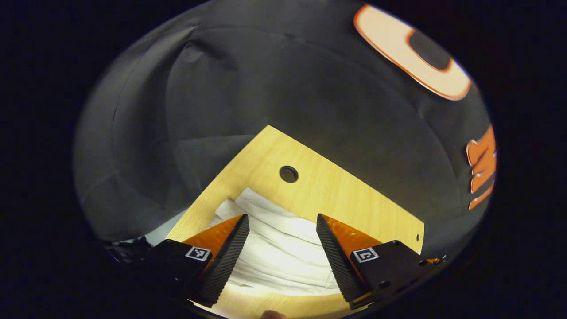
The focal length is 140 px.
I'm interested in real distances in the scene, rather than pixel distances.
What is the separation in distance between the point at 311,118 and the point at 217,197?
0.316 m

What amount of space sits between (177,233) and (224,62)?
1.371 feet

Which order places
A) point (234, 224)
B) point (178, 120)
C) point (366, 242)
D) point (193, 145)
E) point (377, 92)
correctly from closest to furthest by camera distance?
point (366, 242) → point (234, 224) → point (377, 92) → point (178, 120) → point (193, 145)

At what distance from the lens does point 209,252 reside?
0.064 m

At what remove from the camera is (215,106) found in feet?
1.057

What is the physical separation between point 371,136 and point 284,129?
0.265 metres

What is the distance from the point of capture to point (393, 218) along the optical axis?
0.393 m

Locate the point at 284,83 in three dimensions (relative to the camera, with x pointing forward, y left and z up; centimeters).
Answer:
(29.1, -0.5, 21.7)

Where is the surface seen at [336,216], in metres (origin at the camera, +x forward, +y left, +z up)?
(0.336, -0.146, -0.164)

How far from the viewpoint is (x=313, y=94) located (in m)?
0.287

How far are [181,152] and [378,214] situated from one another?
70.5cm

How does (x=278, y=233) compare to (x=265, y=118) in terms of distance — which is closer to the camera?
(x=278, y=233)

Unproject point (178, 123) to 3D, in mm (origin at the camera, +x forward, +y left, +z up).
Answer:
(295, 283, 120)

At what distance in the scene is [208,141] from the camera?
15.95 inches

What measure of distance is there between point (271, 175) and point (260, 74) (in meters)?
0.287

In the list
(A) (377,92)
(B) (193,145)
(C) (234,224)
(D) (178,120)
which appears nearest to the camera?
(C) (234,224)

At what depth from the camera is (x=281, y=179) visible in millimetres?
358

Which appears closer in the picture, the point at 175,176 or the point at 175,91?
the point at 175,91

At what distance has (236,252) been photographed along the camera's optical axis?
0.091 metres

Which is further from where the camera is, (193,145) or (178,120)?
(193,145)

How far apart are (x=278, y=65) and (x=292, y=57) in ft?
0.134

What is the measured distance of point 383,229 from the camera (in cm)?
35.0

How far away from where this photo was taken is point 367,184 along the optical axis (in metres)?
0.439
